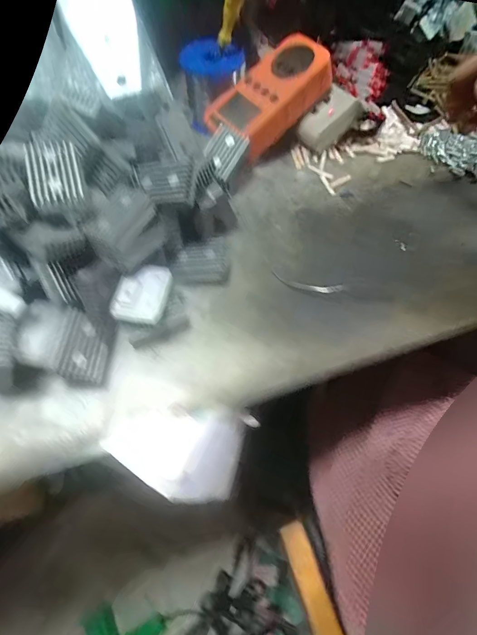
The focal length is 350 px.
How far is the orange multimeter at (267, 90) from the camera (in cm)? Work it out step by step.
Edges: (213, 132), (313, 40)
Physical span ≈ 13.5 cm
Span in the image = √((313 − 213)² + (132 − 40)²) = 136 px
Distance = focal length × physical span ÷ span in the image = 350 × 13.5 ÷ 136 = 34.7 cm
